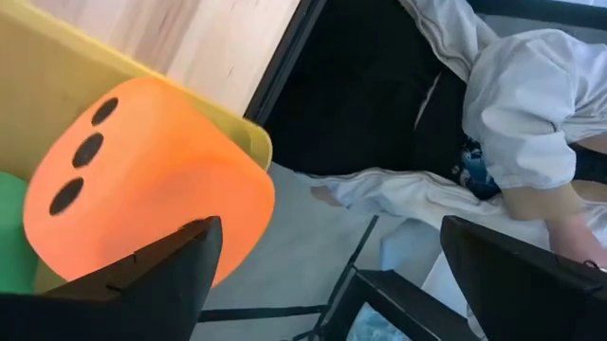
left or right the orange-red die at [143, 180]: left
